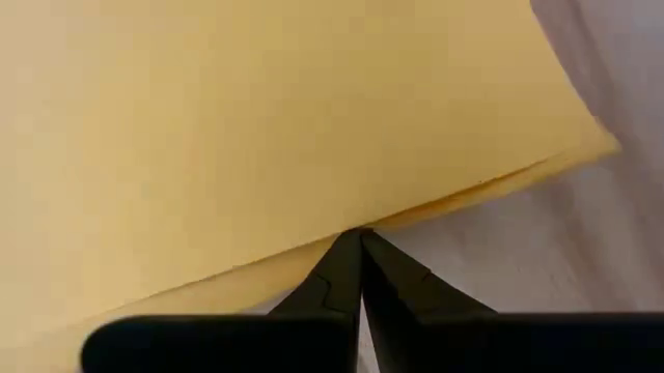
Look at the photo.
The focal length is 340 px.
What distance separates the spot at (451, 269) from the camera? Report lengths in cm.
11.0 cm
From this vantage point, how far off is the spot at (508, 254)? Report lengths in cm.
10.6 cm
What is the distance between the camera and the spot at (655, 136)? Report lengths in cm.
9.4 cm
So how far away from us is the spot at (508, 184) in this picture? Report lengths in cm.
10.3 cm
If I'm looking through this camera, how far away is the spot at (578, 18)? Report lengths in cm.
9.3 cm
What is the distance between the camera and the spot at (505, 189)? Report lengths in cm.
10.3 cm
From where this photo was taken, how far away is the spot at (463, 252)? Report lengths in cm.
10.8 cm
